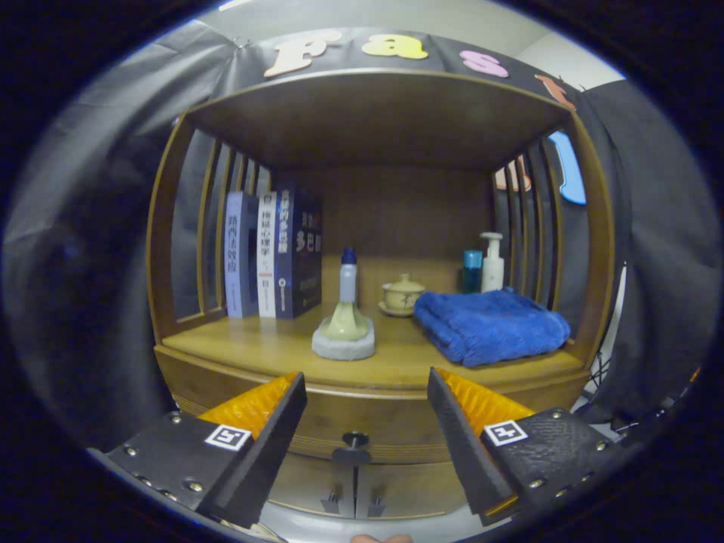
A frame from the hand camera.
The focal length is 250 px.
Give me the depth of the countertop near x=272, y=346. I need it in m. Digits only.
0.283
So which is further, the drawer knob near x=354, y=440 or the spot at pixel x=290, y=155?
spot at pixel x=290, y=155
Tell me by how much the spot at pixel x=232, y=211 is farther from the camera than the spot at pixel x=451, y=400. I need it in m. Digits only.
0.282
Estimate the camera's range to the spot at pixel x=509, y=139. I need it in m. Digits only.
0.316
Need depth of the closed drawer near x=378, y=421 from the camera. I need it in m. Digits only.
0.192
